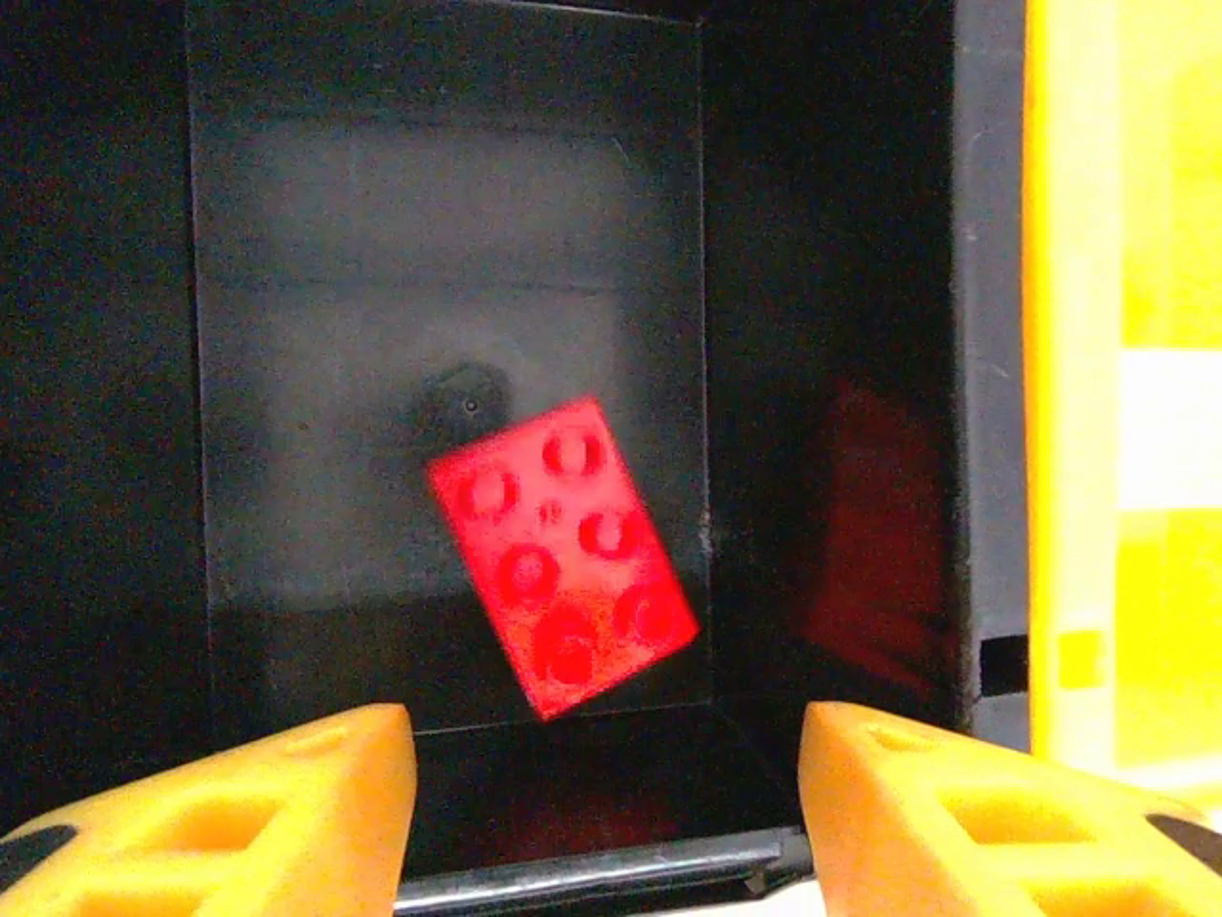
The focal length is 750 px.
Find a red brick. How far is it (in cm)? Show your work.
Location: (558, 556)
Edge pixels: (480, 595), (648, 518)
Apparent size = sqrt((648 - 480)^2 + (595 - 518)^2) = 185 px
Real size: about 3.3 cm
Depth = focal length * real size / apparent size = 750 * 3.3 / 185 = 13.4 cm
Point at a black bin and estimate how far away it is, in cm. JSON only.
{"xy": [382, 249], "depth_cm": 14.1}
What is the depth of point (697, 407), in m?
0.157
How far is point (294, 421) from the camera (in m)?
0.139
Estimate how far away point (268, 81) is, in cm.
13.6
